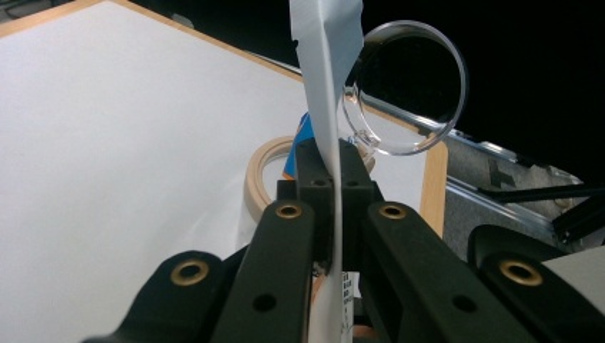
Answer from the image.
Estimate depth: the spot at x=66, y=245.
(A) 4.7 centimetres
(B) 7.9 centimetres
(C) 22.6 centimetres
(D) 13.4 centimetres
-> C
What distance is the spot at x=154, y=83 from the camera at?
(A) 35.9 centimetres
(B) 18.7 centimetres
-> A
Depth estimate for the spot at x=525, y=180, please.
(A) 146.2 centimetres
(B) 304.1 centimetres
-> A
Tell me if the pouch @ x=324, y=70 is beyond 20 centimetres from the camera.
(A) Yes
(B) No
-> B
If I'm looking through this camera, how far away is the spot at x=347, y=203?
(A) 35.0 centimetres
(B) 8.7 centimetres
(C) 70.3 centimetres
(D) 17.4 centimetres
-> B
